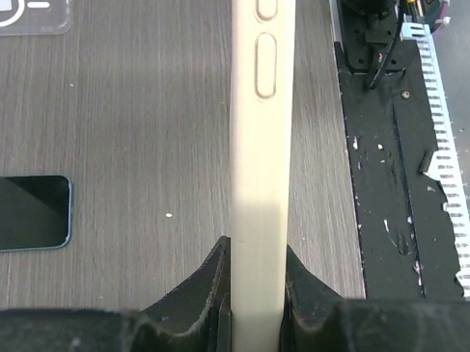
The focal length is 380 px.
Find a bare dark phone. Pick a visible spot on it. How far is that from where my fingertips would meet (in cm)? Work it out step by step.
Where the fingertips would meet: pixel (253, 247), depth ≈ 14.9 cm
Bare dark phone: pixel (10, 214), depth ≈ 34.4 cm
Forward = object depth - fingertip depth = 34.4 - 14.9 = 19.5 cm
Right of the fingertips ≈ -22.8 cm
Down from the fingertips ≈ -0.5 cm
Straight-line distance = √(forward² + right² + down²) = √(19.5² + (-22.8)² + (-0.5)²) = 30.0 cm
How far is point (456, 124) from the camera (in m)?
0.436
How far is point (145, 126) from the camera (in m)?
0.389
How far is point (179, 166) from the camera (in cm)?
38.2
